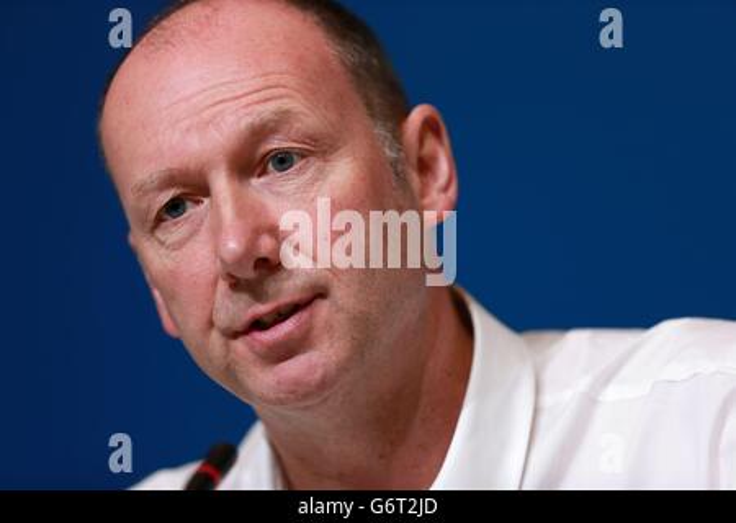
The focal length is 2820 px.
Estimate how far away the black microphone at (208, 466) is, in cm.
150.4
